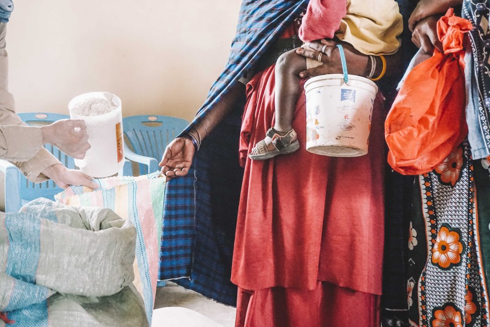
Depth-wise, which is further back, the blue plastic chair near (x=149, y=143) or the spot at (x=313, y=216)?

blue plastic chair near (x=149, y=143)

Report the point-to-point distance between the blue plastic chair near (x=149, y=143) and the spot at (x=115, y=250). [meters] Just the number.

1.74

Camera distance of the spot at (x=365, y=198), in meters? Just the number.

2.01

